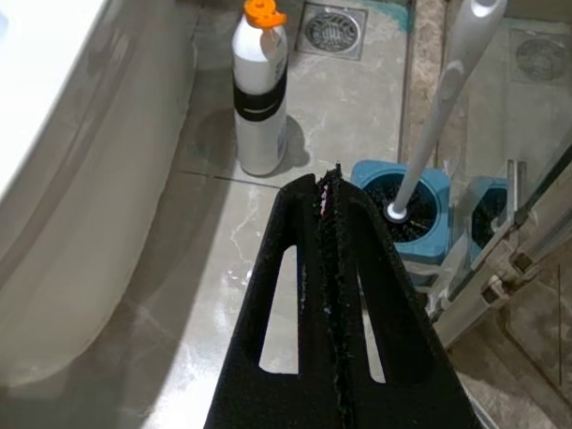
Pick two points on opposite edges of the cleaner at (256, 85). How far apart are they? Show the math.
Actual size ≈ 5.7 cm
Edges: (233, 85), (286, 85)
Size in pixels = 286 - 233 = 53 px
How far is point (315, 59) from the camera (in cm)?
88.2
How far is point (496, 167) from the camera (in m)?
0.452
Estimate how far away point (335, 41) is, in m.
0.896
